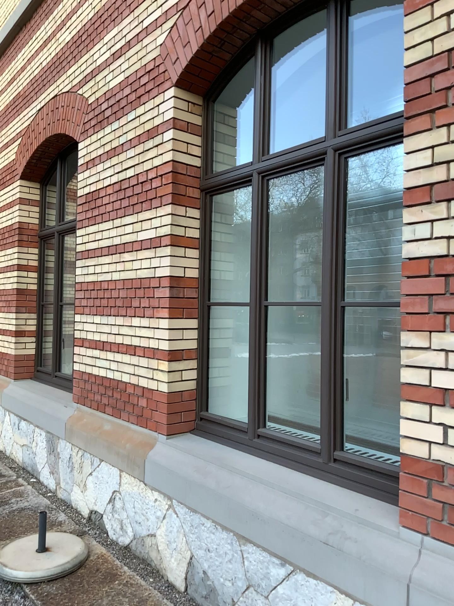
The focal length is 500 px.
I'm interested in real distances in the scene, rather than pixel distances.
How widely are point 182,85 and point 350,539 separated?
9.53 ft

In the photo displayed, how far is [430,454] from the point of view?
1899 millimetres

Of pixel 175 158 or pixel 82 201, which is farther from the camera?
pixel 82 201

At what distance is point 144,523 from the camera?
10.8 ft

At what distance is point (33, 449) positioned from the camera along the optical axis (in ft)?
15.9

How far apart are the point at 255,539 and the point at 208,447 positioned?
718 millimetres

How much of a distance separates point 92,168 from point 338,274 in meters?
2.77

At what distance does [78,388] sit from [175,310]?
1694mm

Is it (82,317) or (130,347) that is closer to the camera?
(130,347)

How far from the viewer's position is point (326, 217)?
261 cm

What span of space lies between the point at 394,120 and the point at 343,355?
116cm

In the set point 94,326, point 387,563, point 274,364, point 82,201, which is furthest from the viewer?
point 82,201

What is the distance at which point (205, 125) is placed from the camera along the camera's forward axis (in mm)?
3533

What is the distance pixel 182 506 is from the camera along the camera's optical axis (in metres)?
3.01

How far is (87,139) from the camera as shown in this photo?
4.57m

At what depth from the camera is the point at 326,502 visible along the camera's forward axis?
2.28 metres

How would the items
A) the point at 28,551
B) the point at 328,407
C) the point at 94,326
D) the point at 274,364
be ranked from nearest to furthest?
the point at 328,407 → the point at 274,364 → the point at 28,551 → the point at 94,326

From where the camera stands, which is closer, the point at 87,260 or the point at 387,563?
the point at 387,563

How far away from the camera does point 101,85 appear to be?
4.28 m

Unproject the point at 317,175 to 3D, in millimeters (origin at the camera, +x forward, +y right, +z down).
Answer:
(2979, 540, -720)

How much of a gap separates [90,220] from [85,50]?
158 centimetres

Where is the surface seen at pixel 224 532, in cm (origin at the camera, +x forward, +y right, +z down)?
(270, -1, 127)

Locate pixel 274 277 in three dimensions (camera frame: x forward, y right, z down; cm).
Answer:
(339, 33, -13)
